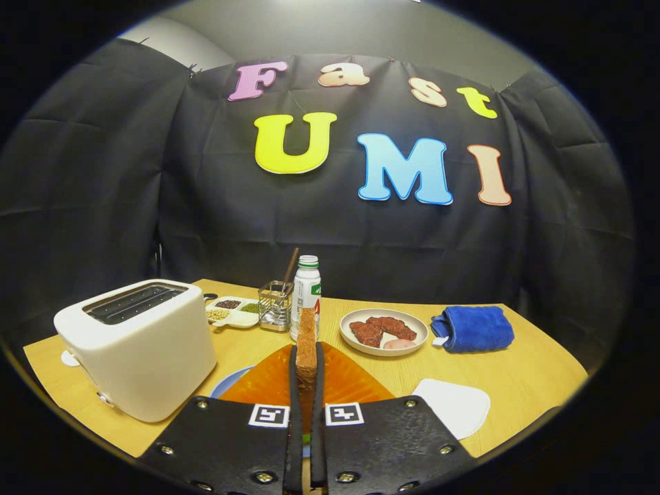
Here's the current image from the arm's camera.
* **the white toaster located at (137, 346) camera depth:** 4.9 in
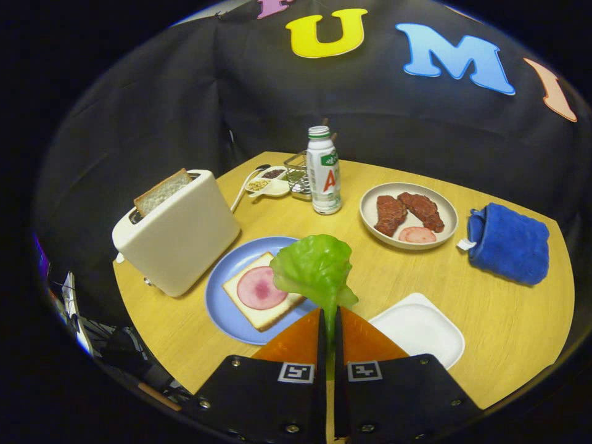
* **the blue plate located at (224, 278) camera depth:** 12.2 in
